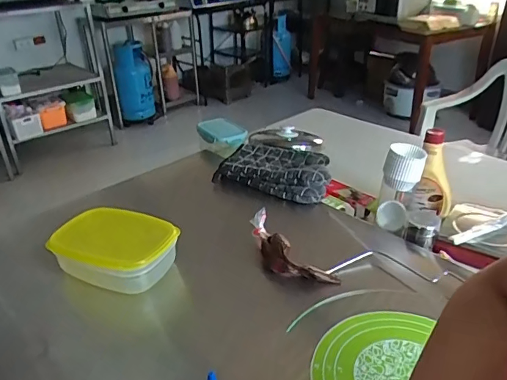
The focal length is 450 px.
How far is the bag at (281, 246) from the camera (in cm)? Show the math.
Edge pixels: (260, 208), (338, 284)
True size ≈ 19.5 cm
Size in the image = √((338 − 260)² + (284 − 208)²) = 109 px
Distance from the camera = focal length × true size / size in the image = 450 × 19.5 / 109 = 80.5 cm
